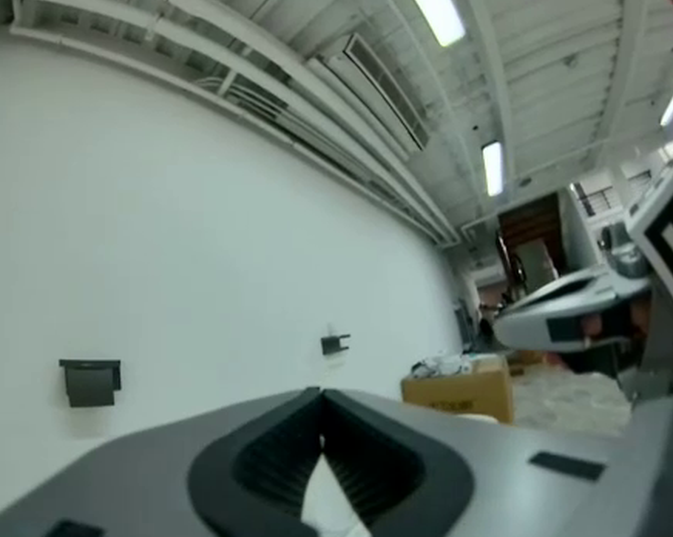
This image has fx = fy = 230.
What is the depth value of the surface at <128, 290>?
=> Approximately 24.4 inches.
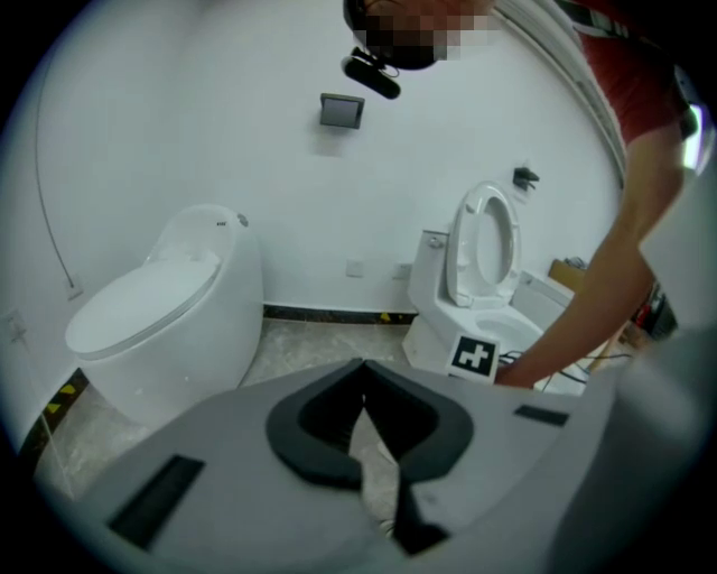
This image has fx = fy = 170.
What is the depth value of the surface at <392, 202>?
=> Approximately 29.0 inches.
